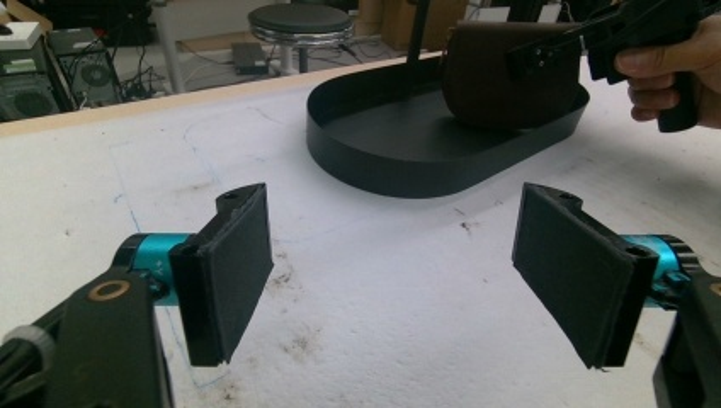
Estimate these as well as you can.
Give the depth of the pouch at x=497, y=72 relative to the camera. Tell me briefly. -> 31 cm from the camera.
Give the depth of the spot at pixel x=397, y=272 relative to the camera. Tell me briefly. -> 20 cm from the camera.
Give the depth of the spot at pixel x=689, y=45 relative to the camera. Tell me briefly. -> 26 cm from the camera.
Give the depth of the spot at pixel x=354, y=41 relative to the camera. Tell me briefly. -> 264 cm from the camera.
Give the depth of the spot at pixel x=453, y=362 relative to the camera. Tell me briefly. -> 16 cm from the camera.
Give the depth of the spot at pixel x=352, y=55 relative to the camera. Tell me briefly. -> 236 cm from the camera.
